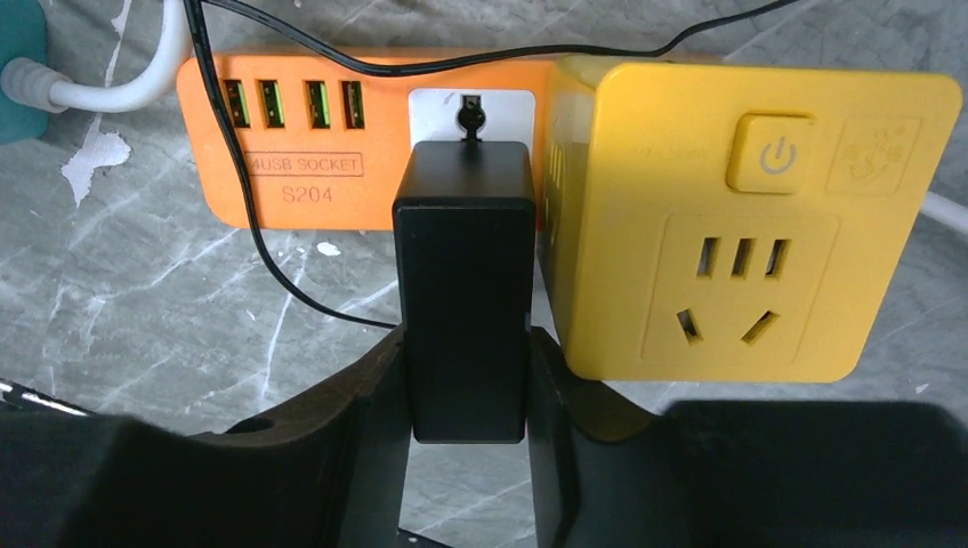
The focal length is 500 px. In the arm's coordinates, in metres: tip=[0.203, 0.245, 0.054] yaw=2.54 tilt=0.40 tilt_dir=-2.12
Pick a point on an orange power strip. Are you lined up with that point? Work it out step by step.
Orange power strip: pixel (332, 193)
Where the gripper would land: (473, 333)
Error right in the image: about -0.041 m
Error up in the image: about 0.040 m
Image right, in the arm's axes = (cos(yaw), sin(yaw)) = (cos(2.54), sin(2.54)) = (-0.824, 0.566)
Image up, in the arm's axes = (-sin(yaw), cos(yaw)) = (-0.566, -0.824)
Move = error right * image right + error up * image up = -0.041 * (-0.824, 0.566) + 0.040 * (-0.566, -0.824) = (0.011, -0.056) m
New position = tip + move = (0.203, 0.245) + (0.011, -0.056) = (0.214, 0.189) m
Length of the move = sqrt(0.011^2 + (-0.056)^2) = 0.057 m
Lined up (within 0.02 m)? 0.057 >= 0.02, so no
